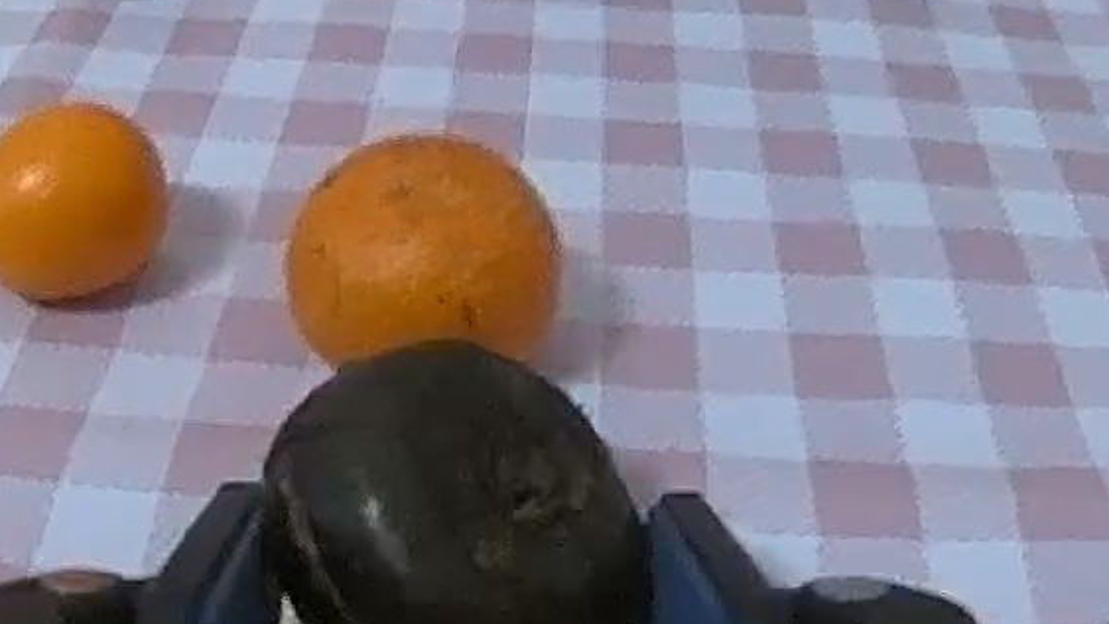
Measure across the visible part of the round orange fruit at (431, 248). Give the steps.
Actual size ≈ 3.8 cm
Endpoints: (285, 252), (557, 246)
Size in pixels = sqrt((557 - 285)^2 + (252 - 246)^2) = 272 px
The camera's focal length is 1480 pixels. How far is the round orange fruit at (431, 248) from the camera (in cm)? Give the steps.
Distance = focal length * actual size / size in pixels = 1480 * 3.8 / 272 = 20.7 cm
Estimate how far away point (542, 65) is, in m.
0.294
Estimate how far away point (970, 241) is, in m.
0.249
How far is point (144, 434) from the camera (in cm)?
20.7
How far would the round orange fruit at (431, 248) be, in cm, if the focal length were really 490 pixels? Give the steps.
Distance = focal length * actual size / size in pixels = 490 * 3.8 / 272 = 6.8 cm
